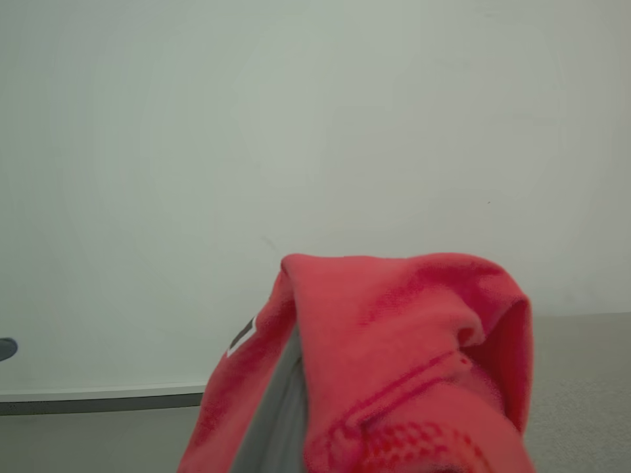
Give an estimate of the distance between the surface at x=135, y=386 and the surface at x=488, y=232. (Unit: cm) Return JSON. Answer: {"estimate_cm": 92.5}
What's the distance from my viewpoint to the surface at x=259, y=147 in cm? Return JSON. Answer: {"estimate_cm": 67.1}
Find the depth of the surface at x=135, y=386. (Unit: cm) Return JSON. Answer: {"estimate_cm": 76.5}
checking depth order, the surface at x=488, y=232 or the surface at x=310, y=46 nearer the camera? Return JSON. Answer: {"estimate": "surface at x=310, y=46"}
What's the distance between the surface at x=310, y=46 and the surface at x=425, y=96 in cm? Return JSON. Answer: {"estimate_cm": 25.0}
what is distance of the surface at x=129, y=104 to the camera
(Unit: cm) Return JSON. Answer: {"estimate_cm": 63.4}
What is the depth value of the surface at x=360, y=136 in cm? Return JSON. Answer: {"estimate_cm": 68.3}
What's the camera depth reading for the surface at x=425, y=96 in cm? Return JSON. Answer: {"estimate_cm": 67.3}
